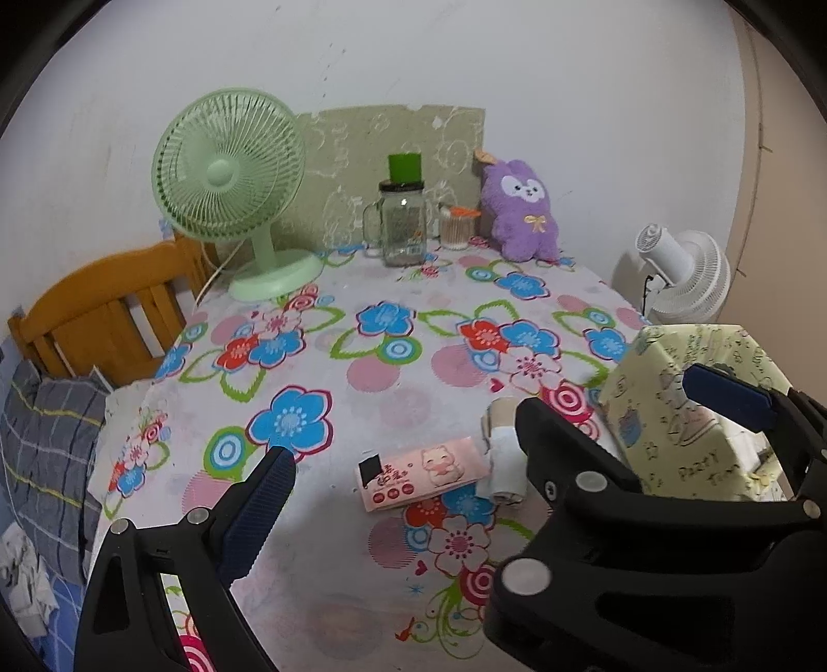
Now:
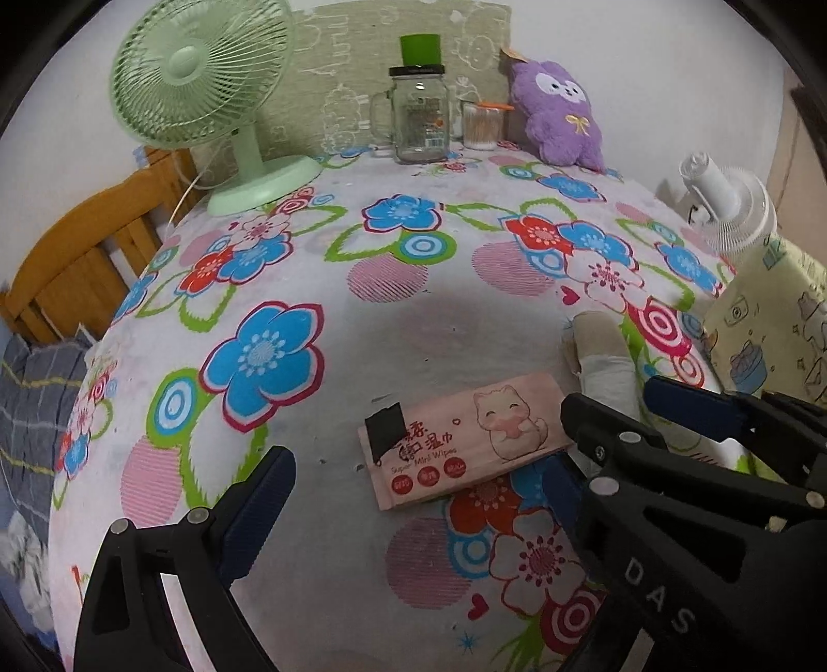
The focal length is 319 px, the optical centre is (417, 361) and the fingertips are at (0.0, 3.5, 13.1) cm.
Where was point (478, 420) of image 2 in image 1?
[422, 465]
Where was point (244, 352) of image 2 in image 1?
[277, 419]
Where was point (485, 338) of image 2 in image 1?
[433, 417]
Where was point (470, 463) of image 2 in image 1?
[416, 487]
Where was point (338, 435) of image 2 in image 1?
[343, 472]
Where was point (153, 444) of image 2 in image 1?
[211, 476]
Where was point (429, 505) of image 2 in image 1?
[394, 510]
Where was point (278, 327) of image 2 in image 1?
[301, 404]
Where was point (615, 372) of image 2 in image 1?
[511, 437]
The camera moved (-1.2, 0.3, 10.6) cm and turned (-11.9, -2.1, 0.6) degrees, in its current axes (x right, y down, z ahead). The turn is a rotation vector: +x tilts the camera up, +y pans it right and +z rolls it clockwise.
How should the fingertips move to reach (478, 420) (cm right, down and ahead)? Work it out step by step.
In image 1: (422, 465)
Lens distortion: small
Corrected for the turn = (422, 465) rotated by (11.9, 2.1, -0.6) degrees = (434, 395)
Parallax in x = 434 - 478 = -44 px
Pixels from centre = 434 - 417 = 17 px
Depth = (focal length * move right - pixels from centre * move ahead) / parallax = (319 * (-1.2) - 17 * 10.6) / (-44) = (-382.8 - 180.2) / (-44) = -563 / (-44) = 12.8 cm
Right of the camera = (x - centre x) * depth / focal length = (478 - 417) * 12.8 / 319 = 2.4 cm
Down from the camera = (y - centre y) * depth / focal length = (420 - 361) * 12.8 / 319 = 2.4 cm
From the fingertips = (right, down, depth) - fingertips = (2.4, 2.4, 12.8) - (0.0, 3.5, 13.1) = (2.4, -1.1, -0.3) cm
Between the fingers? maybe
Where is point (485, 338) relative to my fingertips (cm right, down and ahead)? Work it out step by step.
In image 1: (433, 417)
Lens distortion: small
Corrected for the turn = (433, 417) rotated by (11.9, 2.1, -0.6) degrees = (445, 350)
Parallax in x = 445 - 485 = -40 px
Pixels from centre = 445 - 417 = 28 px
Depth = (focal length * move right - pixels from centre * move ahead) / parallax = (319 * (-1.2) - 28 * 10.6) / (-40) = (-382.8 - 296.8) / (-40) = -679.6 / (-40) = 17.0 cm
Right of the camera = (x - centre x) * depth / focal length = (485 - 417) * 17.0 / 319 = 3.6 cm
Down from the camera = (y - centre y) * depth / focal length = (338 - 361) * 17.0 / 319 = -1.2 cm
From the fingertips = (right, down, depth) - fingertips = (3.6, -1.2, 17.0) - (0.0, 3.5, 13.1) = (3.6, -4.7, 3.9) cm
Between the fingers? no
